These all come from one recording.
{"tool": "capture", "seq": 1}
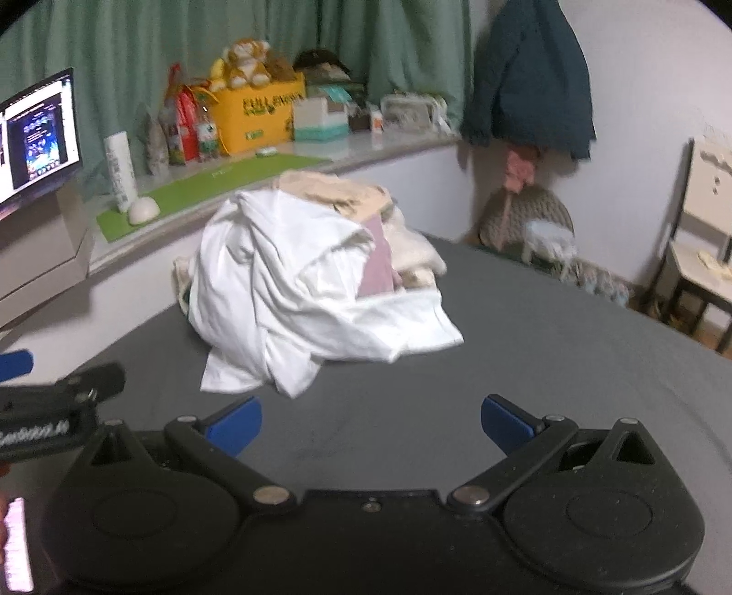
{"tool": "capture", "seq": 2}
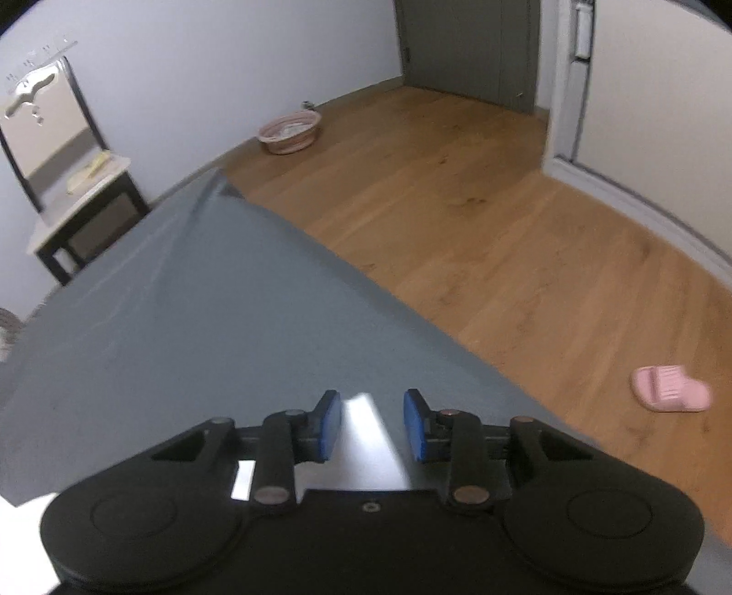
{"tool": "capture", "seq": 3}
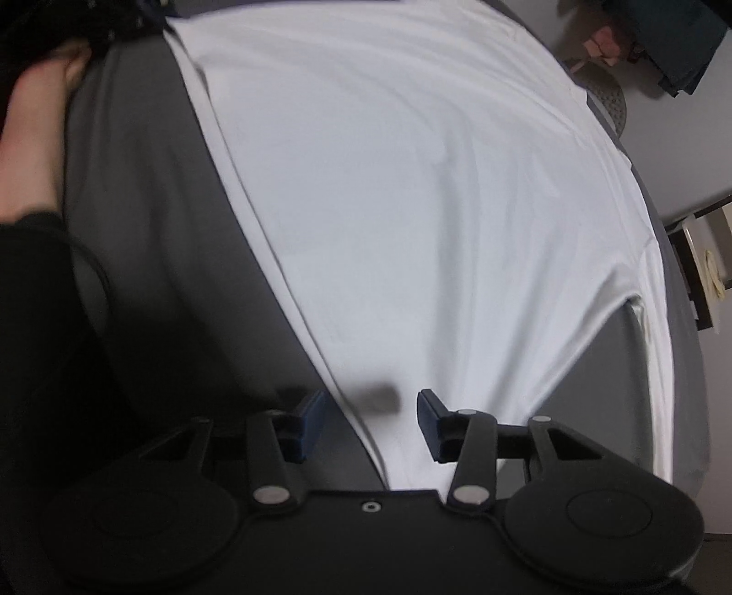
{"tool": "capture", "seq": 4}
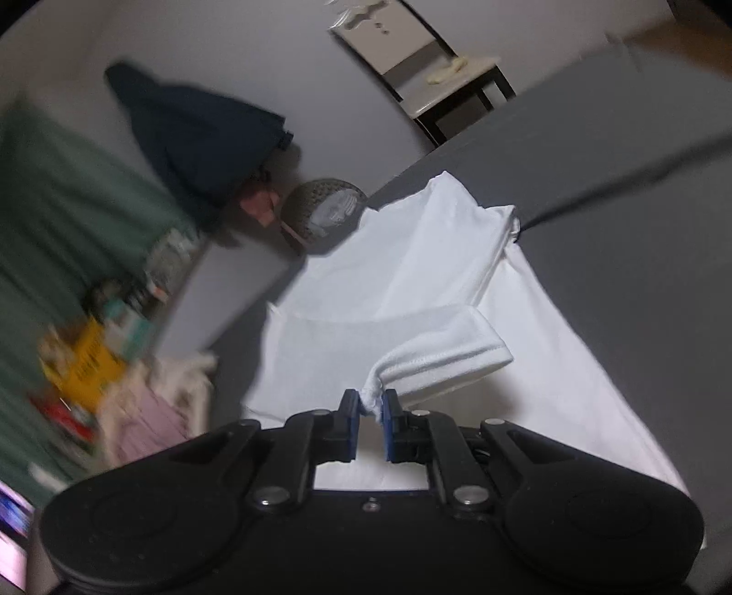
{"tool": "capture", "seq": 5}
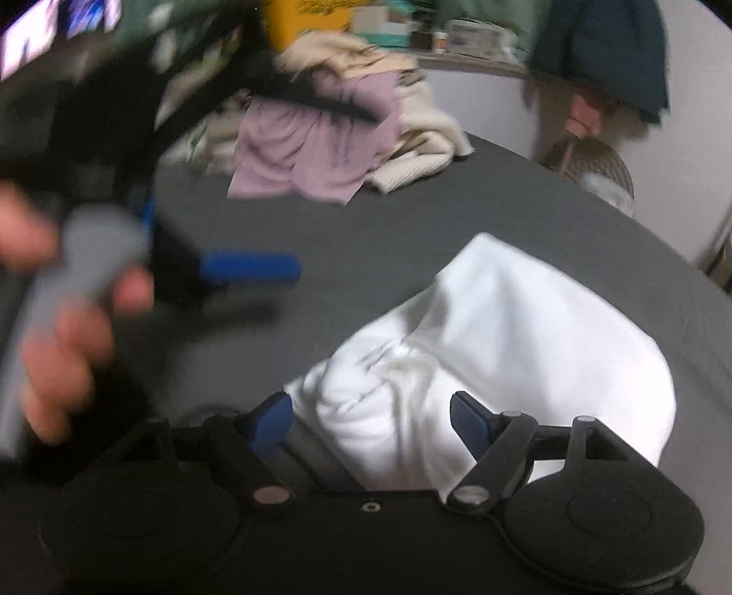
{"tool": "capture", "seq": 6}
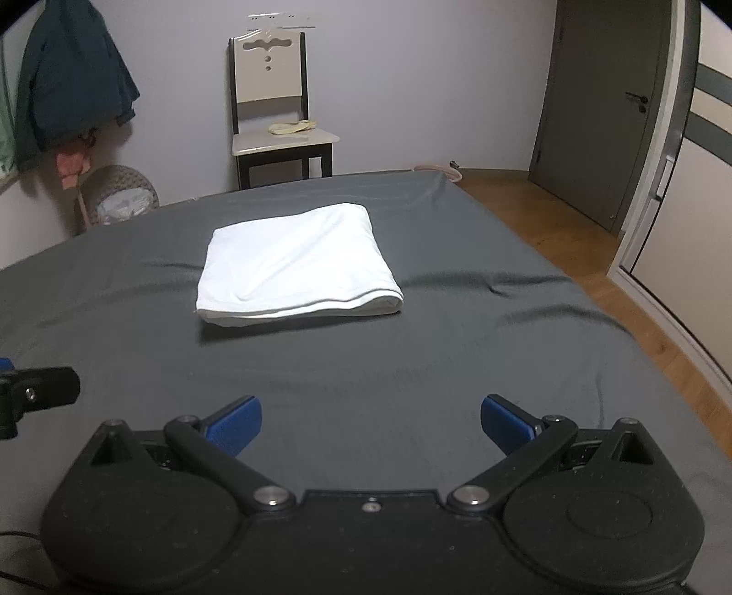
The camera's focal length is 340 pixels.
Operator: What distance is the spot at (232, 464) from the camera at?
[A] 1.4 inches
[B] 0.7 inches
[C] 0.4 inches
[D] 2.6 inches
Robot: D
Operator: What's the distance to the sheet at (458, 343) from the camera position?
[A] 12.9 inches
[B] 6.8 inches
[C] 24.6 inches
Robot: A
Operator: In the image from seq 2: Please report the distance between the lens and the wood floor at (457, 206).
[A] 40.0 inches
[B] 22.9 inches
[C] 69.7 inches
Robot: A
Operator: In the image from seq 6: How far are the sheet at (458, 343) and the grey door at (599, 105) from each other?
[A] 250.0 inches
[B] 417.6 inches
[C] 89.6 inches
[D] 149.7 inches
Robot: C
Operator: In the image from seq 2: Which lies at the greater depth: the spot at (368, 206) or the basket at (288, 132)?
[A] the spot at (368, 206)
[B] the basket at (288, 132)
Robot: B
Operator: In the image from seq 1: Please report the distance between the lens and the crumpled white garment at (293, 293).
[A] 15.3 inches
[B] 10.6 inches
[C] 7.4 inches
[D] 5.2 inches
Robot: A
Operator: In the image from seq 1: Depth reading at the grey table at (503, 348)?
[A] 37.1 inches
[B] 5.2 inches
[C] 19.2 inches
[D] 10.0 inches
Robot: C
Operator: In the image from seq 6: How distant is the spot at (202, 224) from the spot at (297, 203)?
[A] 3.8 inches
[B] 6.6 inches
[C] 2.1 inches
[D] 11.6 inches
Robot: B
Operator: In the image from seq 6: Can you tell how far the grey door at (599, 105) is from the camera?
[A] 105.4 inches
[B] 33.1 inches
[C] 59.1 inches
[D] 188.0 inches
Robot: C
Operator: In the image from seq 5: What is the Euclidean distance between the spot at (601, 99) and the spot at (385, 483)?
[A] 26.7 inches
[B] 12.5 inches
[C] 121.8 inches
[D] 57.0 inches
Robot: D
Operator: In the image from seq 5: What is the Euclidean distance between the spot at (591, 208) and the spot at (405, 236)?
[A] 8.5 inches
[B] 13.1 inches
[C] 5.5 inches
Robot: B
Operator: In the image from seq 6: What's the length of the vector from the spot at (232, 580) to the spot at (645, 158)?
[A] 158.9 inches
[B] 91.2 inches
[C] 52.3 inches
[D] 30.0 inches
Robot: B
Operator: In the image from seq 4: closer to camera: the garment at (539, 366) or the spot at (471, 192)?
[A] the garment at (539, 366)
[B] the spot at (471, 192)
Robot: A
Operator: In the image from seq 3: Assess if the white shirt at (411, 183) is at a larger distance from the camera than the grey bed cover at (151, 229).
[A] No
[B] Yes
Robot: B
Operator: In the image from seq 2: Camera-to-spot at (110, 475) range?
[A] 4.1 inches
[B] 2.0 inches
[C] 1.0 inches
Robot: B
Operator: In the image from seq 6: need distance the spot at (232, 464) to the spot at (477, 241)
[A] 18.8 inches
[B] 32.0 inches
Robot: A
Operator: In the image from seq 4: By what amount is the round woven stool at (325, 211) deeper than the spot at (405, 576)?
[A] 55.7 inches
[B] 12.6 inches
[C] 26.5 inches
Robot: A
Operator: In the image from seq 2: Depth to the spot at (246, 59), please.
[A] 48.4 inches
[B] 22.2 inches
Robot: A
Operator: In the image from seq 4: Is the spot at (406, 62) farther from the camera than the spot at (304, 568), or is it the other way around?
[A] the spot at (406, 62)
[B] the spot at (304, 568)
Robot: A
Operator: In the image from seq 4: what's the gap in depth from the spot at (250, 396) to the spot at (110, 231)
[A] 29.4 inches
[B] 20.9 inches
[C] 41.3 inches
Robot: A
